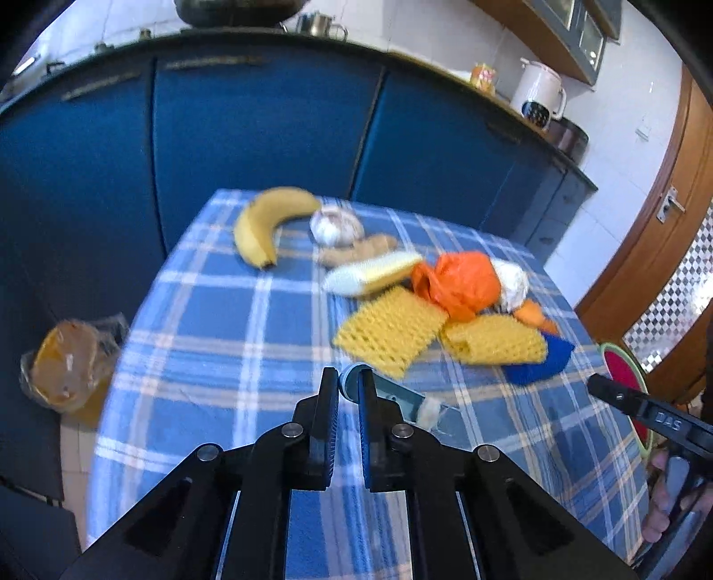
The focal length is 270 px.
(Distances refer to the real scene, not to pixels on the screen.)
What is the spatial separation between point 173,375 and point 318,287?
14.0 cm

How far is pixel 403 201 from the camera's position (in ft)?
1.95

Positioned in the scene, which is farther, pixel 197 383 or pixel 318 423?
pixel 197 383

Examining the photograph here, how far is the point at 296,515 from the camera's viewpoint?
111mm

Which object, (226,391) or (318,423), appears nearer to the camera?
(318,423)

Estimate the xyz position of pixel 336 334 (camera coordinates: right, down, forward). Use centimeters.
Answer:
(-1.0, 2.1, 19.3)

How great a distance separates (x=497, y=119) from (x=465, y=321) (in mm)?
592

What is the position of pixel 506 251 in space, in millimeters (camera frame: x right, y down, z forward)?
(263, -90, 406)

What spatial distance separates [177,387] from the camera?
0.467 ft

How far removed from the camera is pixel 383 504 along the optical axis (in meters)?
0.12

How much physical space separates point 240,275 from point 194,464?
19.1 centimetres

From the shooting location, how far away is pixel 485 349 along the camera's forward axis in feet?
0.59

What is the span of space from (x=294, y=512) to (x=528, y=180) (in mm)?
975

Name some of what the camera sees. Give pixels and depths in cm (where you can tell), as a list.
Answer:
- pale blue plastic wrapper [392,395]
- banana [261,225]: 23.9 cm
- orange bag [459,283]: 23.0 cm
- checked tablecloth [214,339]: 17.5 cm

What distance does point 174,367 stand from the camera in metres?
0.15

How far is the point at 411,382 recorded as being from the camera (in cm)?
18.9

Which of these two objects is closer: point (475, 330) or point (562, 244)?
point (475, 330)

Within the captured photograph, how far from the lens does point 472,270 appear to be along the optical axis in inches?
9.39
